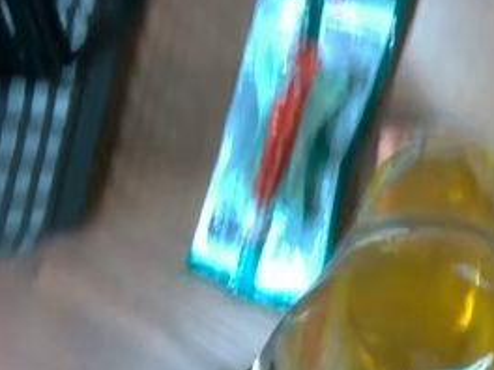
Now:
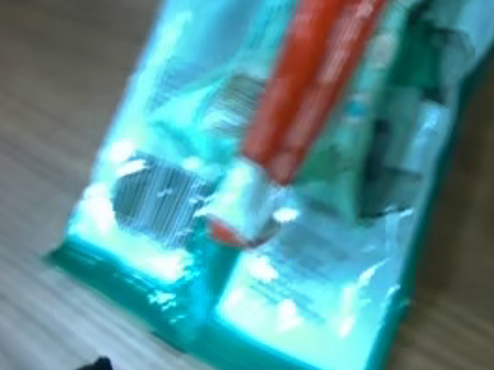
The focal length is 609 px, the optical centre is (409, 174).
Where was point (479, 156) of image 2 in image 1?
[359, 187]
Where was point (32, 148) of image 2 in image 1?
[172, 216]
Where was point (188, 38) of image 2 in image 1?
[231, 149]
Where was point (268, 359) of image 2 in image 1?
[279, 294]
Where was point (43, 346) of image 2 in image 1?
[183, 314]
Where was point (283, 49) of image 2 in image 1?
[262, 153]
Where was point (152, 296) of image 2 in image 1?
[228, 273]
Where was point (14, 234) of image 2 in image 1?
[166, 260]
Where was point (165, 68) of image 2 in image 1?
[224, 168]
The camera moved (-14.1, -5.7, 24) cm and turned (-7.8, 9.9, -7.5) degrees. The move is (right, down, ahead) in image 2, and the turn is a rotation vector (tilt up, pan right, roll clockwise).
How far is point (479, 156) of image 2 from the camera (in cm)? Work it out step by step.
Same point in image 1: (359, 187)
Lens distortion: small
Corrected for the turn = (359, 187) rotated by (7.8, -9.9, 7.5) degrees = (254, 89)
Parallax in x = 254 − 479 = -225 px
Pixels from centre = 254 − 409 = -155 px
Depth = (focal length × move right − pixels from centre × move ahead) / parallax = (609 × (-14.1) − (-155) × 24) / (-225) = (-8586.9 − (-3720)) / (-225) = -4866.9 / (-225) = 21.6 cm
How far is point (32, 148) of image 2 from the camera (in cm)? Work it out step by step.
Same point in image 1: (172, 216)
Lens distortion: small
Corrected for the turn = (172, 216) rotated by (7.8, -9.9, 7.5) degrees = (41, 91)
Parallax in y = 91 − 148 = -57 px
Pixels from centre = 91 − 174 = -83 px
Depth = (focal length × move down − pixels from centre × move ahead) / parallax = (609 × (-5.7) − (-83) × 24) / (-57) = (-3471.3 − (-1992)) / (-57) = -1479.3 / (-57) = 26.0 cm
